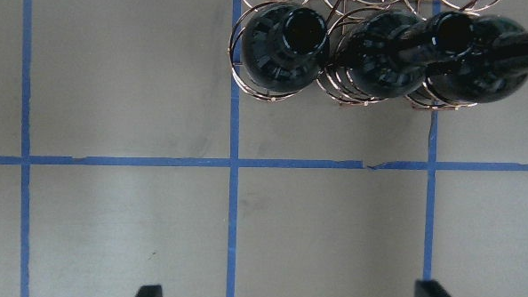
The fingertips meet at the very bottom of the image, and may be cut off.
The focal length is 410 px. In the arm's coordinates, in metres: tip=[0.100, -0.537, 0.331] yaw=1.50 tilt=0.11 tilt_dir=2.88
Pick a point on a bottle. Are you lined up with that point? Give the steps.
Bottle: pixel (285, 37)
Going straight down, the gripper lands at: (261, 192)
Gap right in the picture ≈ 0.009 m
Gap up in the picture ≈ 0.118 m
Picture right, in the arm's axes = (cos(yaw), sin(yaw)) = (cos(1.50), sin(1.50)) = (0.071, 0.997)
Picture up, in the arm's axes = (-sin(yaw), cos(yaw)) = (-0.997, 0.071)
Move = gap right × picture right + gap up × picture up = 0.009 × (0.071, 0.997) + 0.118 × (-0.997, 0.071) = (-0.117, 0.017) m
Target = tip + move = (0.100, -0.537) + (-0.117, 0.017) = (-0.017, -0.520) m
Length of the move = √((-0.117)² + 0.017²) = 0.118 m
Lined up (within 0.02 m)? 0.118 ≥ 0.02, so no
